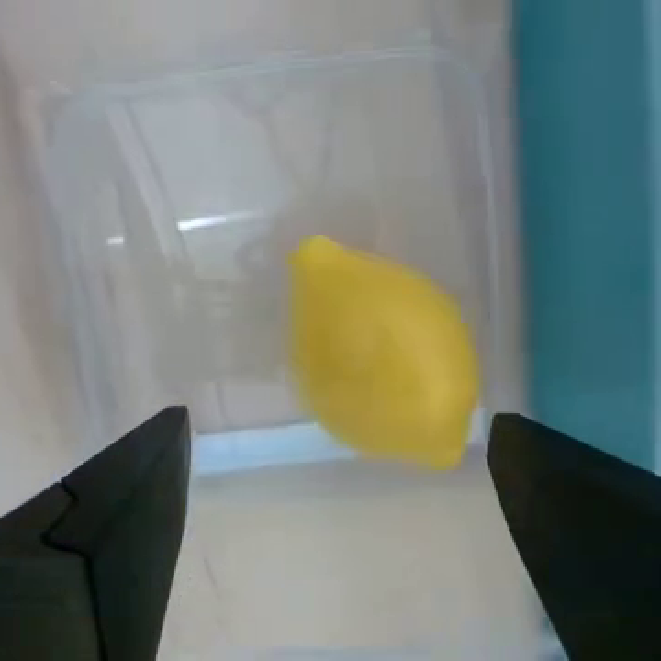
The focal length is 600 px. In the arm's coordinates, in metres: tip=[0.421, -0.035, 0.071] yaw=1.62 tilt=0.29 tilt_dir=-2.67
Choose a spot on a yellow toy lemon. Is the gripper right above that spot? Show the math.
Yellow toy lemon: at (384, 355)
Where the gripper would land: (341, 395)
Offset right in the picture ≈ 0.010 m
Offset up in the picture ≈ 0.011 m
Picture right, in the arm's axes = (cos(yaw), sin(yaw)) = (cos(1.62), sin(1.62)) = (-0.049, 0.999)
Picture up, in the arm's axes = (-sin(yaw), cos(yaw)) = (-0.999, -0.049)
Move = offset right · picture right + offset up · picture up = 0.010 · (-0.049, 0.999) + 0.011 · (-0.999, -0.049) = (-0.011, 0.009) m
Target = tip + move = (0.421, -0.035) + (-0.011, 0.009) = (0.410, -0.026) m
Distance to move = √((-0.011)² + 0.009²) = 0.014 m
Lined up (within 0.02 m)? 0.014 < 0.02, so yes
